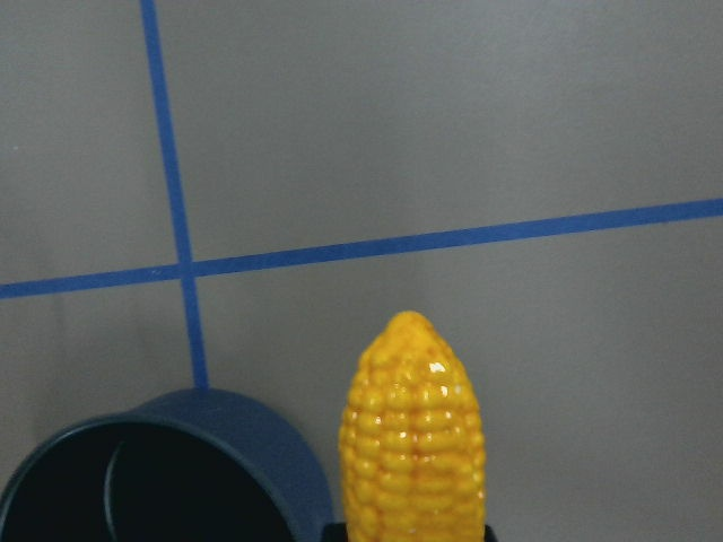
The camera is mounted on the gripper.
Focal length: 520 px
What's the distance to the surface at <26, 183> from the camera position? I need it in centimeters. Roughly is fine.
I'd estimate 35 centimeters.
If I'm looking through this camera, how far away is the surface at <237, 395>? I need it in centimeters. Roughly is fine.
It's about 33 centimeters away.
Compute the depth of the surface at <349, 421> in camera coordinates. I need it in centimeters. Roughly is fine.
It's roughly 14 centimeters from the lens.
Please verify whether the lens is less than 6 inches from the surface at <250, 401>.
no
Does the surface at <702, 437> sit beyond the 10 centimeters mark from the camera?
yes
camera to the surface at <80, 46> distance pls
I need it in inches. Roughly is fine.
About 14 inches.
